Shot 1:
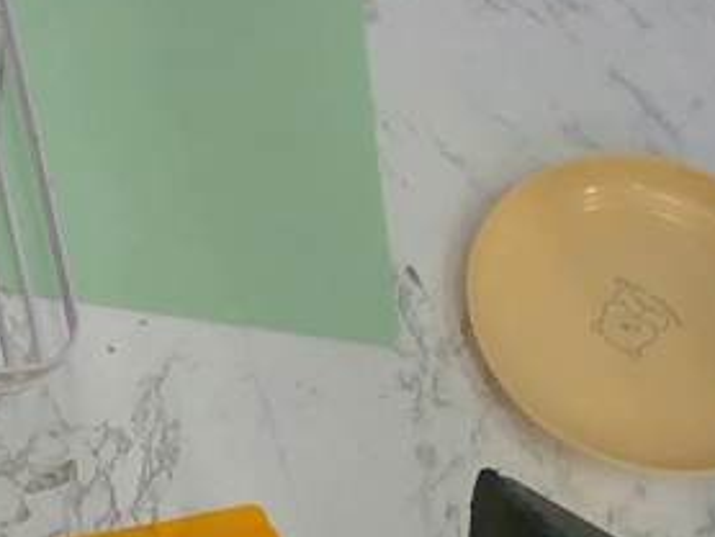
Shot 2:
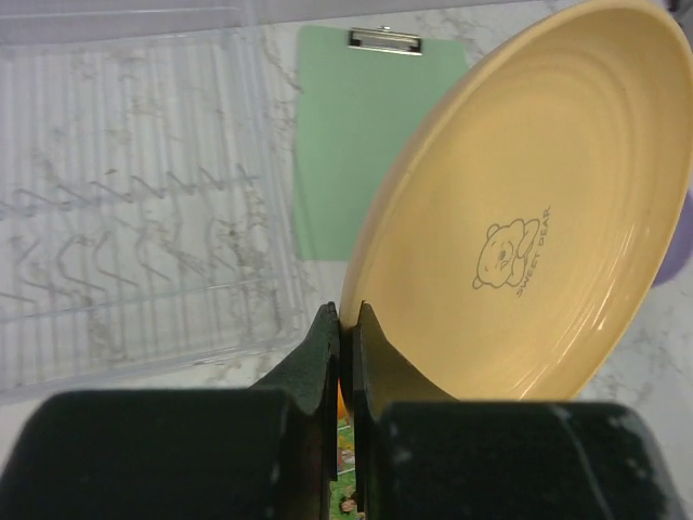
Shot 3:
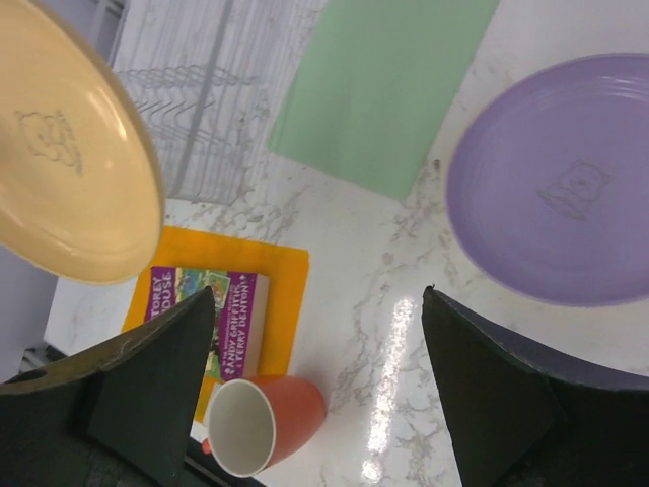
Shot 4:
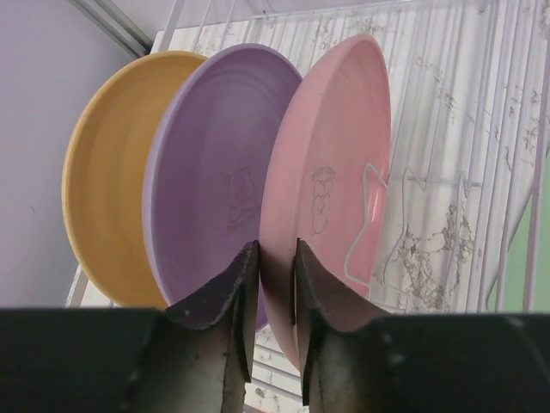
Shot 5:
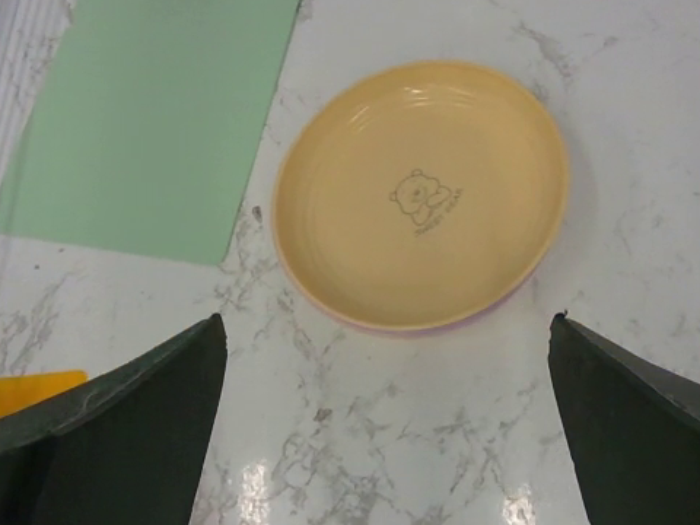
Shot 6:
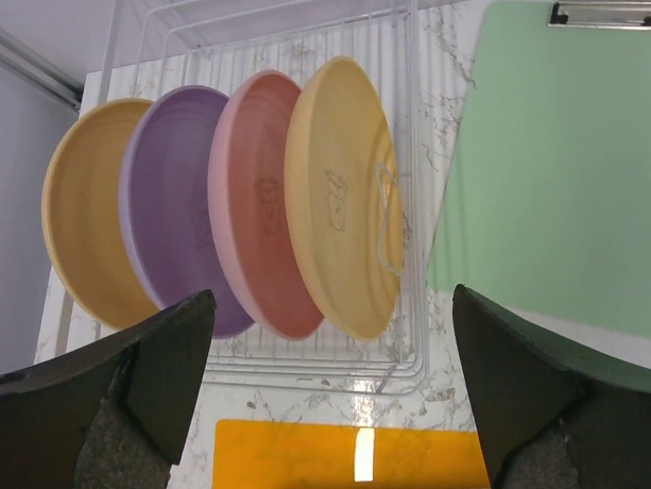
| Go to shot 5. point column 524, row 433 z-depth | 36.3cm |
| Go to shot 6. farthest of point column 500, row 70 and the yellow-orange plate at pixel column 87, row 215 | point column 500, row 70 |
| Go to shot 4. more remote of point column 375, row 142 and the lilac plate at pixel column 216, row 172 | point column 375, row 142 |
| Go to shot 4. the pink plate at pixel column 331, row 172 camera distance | 21.1cm |
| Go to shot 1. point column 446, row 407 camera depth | 54.0cm |
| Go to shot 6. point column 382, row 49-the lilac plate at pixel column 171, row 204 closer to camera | the lilac plate at pixel column 171, row 204 |
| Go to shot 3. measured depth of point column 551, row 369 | 7.5cm |
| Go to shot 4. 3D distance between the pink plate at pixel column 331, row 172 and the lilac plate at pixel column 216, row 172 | 7.3cm |
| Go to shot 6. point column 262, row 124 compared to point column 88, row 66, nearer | point column 262, row 124 |
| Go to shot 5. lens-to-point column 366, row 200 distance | 42.6cm |
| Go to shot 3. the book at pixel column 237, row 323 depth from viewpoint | 46.8cm |
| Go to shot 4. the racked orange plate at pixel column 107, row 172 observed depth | 22.5cm |
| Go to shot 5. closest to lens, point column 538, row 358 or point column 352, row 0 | point column 538, row 358 |
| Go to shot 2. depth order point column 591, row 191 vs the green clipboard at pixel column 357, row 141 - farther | the green clipboard at pixel column 357, row 141 |
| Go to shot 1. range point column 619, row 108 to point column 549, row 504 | 63.4cm |
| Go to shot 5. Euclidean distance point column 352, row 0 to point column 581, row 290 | 31.7cm |
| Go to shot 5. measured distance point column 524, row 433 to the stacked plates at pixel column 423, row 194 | 18.0cm |
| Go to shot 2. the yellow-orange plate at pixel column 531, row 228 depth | 18.8cm |
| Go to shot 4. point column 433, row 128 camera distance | 31.3cm |
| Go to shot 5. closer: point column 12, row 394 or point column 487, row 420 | point column 487, row 420 |
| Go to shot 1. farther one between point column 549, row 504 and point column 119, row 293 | point column 119, row 293 |
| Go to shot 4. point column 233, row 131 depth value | 22.3cm |
